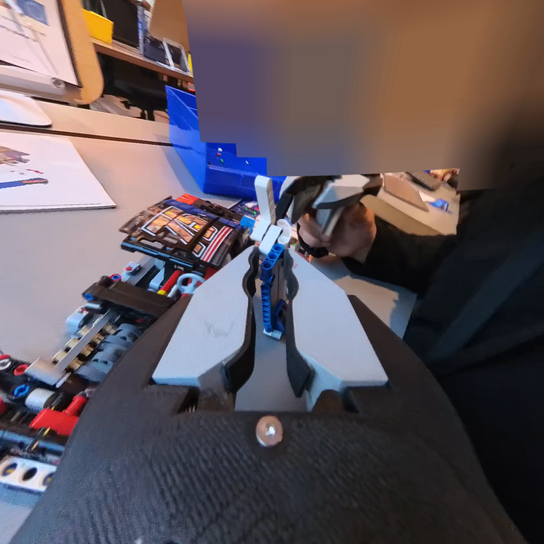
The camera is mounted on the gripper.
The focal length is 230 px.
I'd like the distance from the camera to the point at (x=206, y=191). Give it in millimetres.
Looking through the camera, the point at (x=206, y=191) is about 392 mm away.
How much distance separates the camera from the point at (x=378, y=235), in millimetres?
The scene depth at the point at (x=378, y=235) is 333 mm.
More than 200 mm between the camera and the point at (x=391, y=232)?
yes
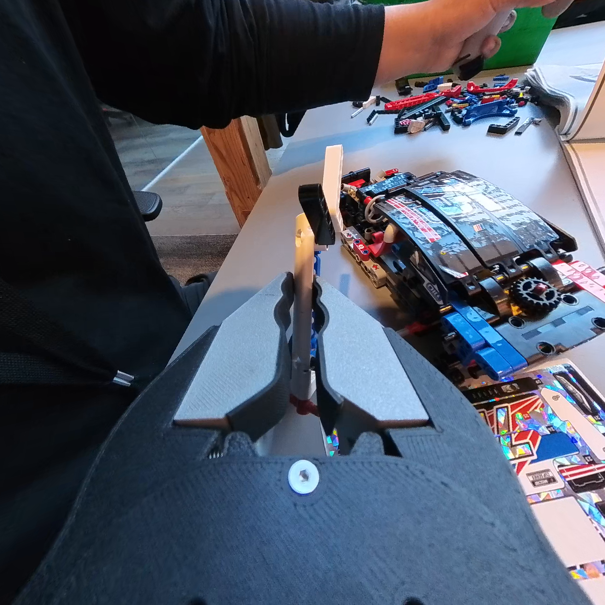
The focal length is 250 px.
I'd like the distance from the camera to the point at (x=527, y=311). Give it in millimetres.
Looking through the camera, the point at (x=527, y=311) is about 133 mm away.
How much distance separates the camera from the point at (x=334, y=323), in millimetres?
The scene depth at the point at (x=334, y=323) is 97 mm.
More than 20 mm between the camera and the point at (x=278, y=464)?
yes
